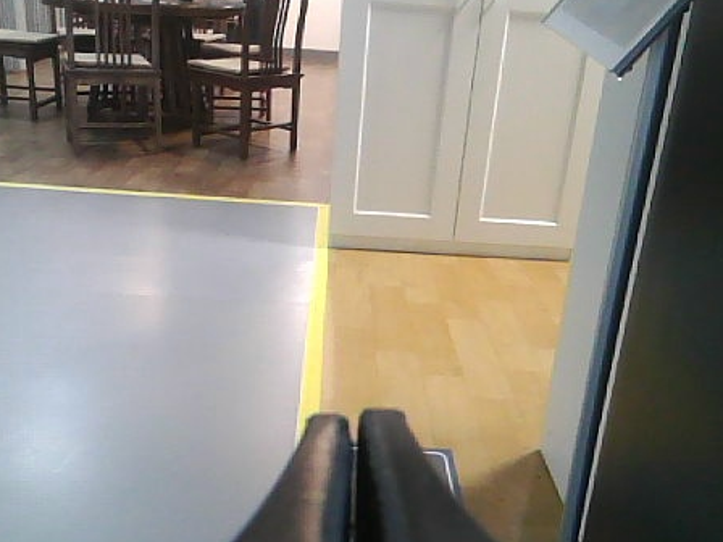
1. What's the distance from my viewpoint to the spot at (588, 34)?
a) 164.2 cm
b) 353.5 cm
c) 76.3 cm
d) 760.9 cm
c) 76.3 cm
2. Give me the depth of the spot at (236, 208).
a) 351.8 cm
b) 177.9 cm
a) 351.8 cm
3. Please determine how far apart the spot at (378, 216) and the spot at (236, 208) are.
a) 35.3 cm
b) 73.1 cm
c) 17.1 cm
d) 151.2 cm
b) 73.1 cm
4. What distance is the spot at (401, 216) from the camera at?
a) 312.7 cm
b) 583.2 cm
a) 312.7 cm
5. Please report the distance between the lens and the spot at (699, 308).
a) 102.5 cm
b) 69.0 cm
a) 102.5 cm
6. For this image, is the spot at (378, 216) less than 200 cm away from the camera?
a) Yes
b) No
b) No
